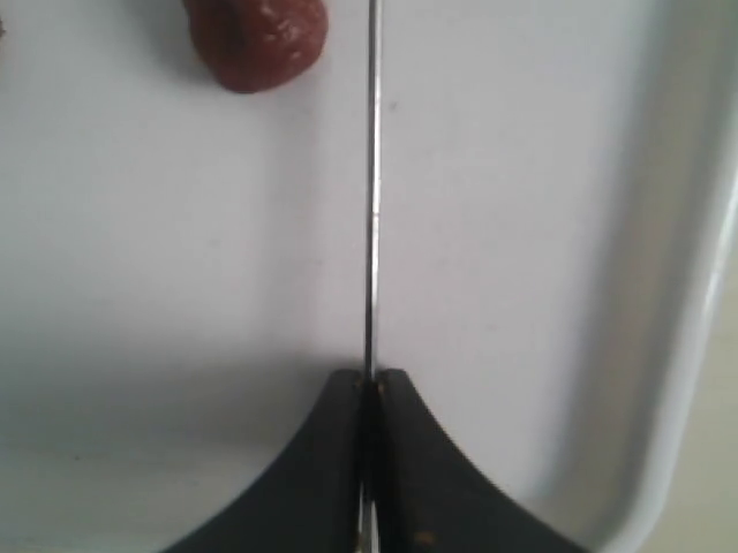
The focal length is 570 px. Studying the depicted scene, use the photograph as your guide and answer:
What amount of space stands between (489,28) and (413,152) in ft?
0.089

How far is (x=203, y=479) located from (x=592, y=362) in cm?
8.9

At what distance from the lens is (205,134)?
0.115 meters

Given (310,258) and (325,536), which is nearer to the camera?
(325,536)

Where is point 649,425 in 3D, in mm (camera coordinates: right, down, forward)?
(61, 37, 124)

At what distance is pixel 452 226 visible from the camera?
0.382ft

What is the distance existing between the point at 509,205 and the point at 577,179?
0.046 ft

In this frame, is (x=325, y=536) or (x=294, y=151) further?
(x=294, y=151)

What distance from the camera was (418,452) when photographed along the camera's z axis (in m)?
0.084

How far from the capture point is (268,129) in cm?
11.4

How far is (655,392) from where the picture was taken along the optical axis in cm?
12.2

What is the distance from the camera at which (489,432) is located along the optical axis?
12.5 centimetres

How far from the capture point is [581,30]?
0.354 ft

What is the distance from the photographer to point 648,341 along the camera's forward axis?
0.392 feet

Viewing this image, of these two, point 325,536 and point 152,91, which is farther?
point 152,91

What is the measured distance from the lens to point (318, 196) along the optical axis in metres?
0.117

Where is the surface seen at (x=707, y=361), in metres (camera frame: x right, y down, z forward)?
(0.072, 0.023, 0.122)

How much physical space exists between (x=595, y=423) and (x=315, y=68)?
3.72 inches

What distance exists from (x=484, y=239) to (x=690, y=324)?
1.86 inches

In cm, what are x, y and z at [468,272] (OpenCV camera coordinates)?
(2.1, 0.4, 11.8)

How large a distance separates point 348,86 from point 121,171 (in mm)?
50
